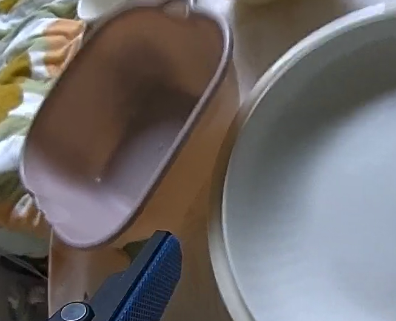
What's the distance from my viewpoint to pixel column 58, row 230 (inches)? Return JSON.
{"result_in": 7.8}

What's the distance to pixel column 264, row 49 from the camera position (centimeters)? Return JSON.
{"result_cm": 25.9}

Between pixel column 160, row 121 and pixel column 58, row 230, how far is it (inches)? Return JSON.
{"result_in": 4.6}

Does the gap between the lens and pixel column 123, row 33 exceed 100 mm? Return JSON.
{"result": true}

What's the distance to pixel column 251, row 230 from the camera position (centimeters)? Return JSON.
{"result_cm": 17.3}

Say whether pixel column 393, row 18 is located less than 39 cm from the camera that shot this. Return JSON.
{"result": true}

